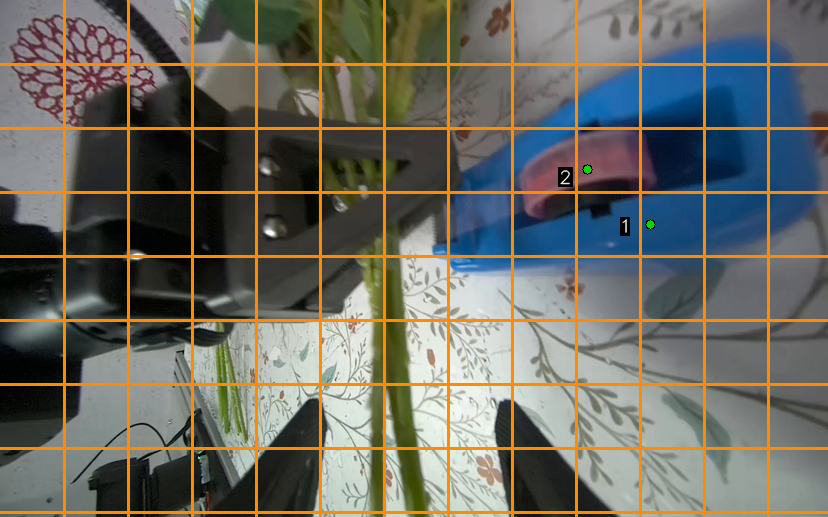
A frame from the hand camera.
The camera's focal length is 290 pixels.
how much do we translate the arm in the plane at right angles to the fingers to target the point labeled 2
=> In the wrist camera view, aligning the jaws with the point labeled 2 takes a move of 5.1 cm to the right and 7.0 cm up.
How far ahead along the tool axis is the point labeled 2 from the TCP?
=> The along-axis distance from the fingertips to the point labeled 2 works out to 2.3 cm.
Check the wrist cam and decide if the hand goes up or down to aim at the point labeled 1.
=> Judging by the wrist camera, the tool tip reaches alignment with the point labeled 1 by moving up.
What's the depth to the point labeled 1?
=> The point labeled 1 is at a depth of 8.1 cm.
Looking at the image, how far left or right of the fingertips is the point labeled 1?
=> The left/right gap between the gripper fingers and the point labeled 1 measures 6.7 cm to the right.
